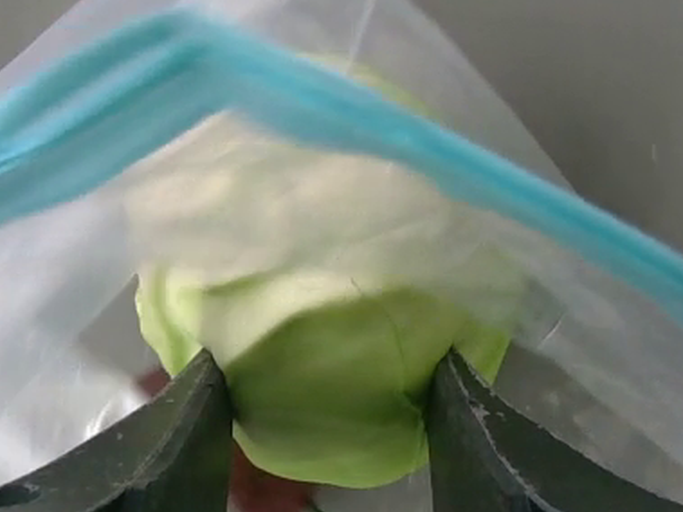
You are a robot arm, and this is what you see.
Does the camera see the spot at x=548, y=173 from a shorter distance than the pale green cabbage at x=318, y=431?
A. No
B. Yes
A
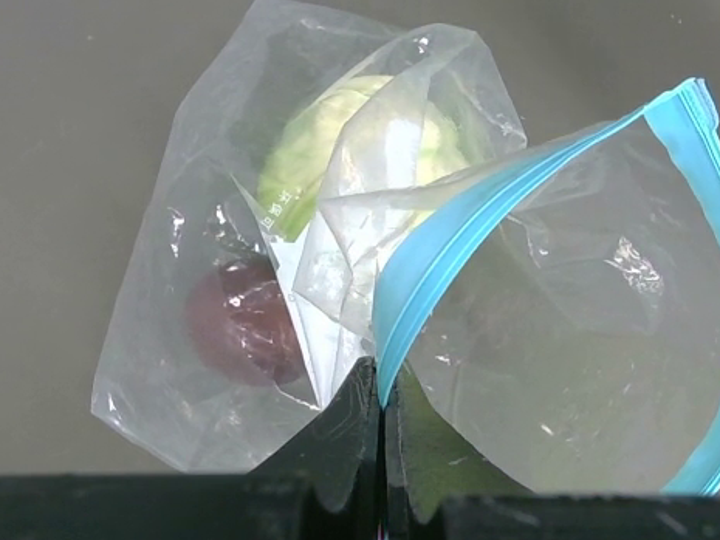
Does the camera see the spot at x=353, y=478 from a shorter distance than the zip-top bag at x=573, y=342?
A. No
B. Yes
B
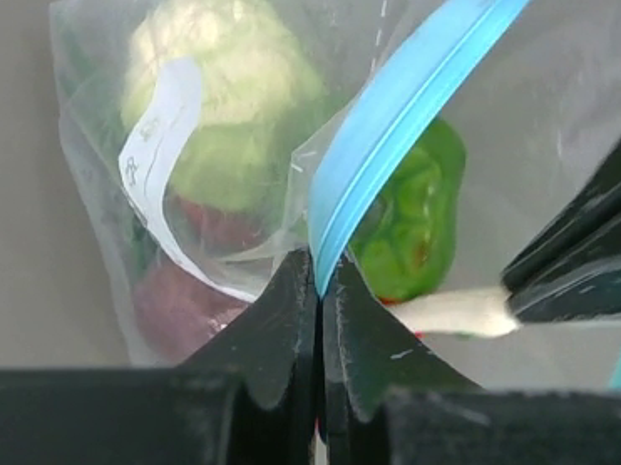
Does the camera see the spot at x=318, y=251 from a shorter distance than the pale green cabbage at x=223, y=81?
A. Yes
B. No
A
